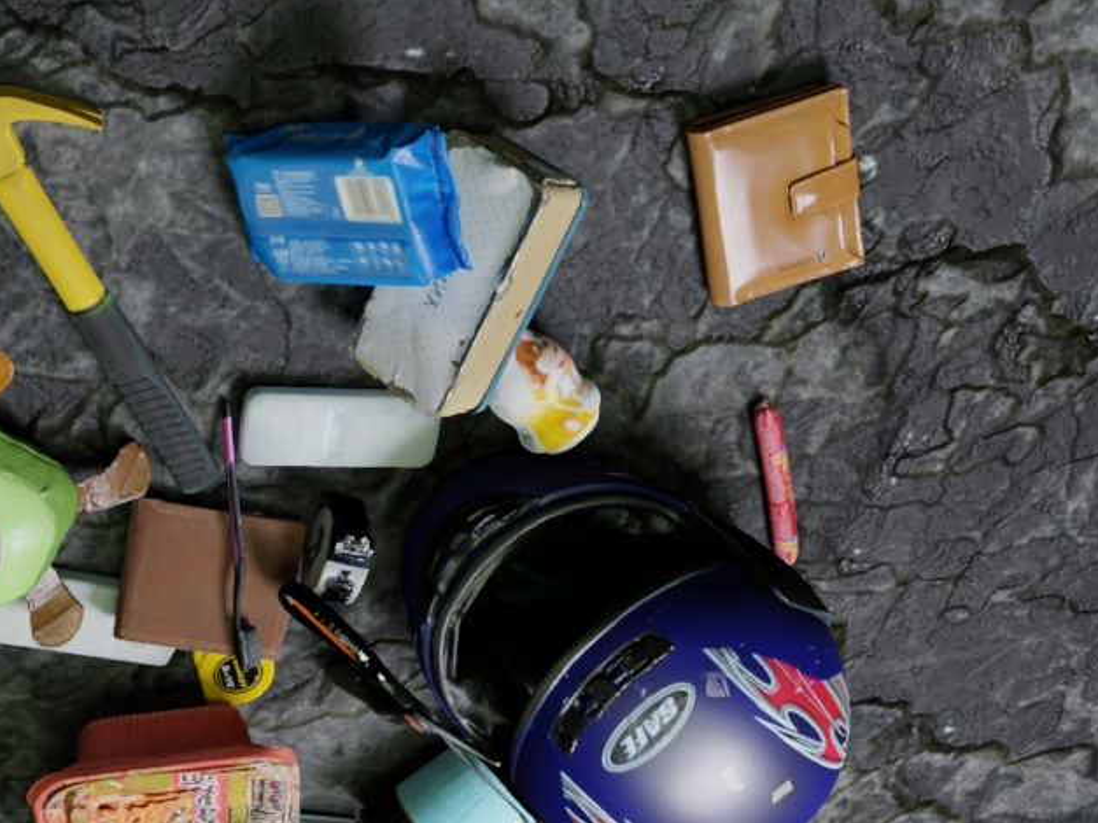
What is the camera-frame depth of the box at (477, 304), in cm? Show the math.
Opposite edges: (526, 149), (405, 401)
Physical size across the view ≈ 17.3 cm
Size in the image = √((526 - 405)² + (401 - 149)²) = 280 px
Focal length ≈ 1610 px
Depth = focal length · physical size / size in the image = 1610 · 17.3 / 280 = 99.5 cm
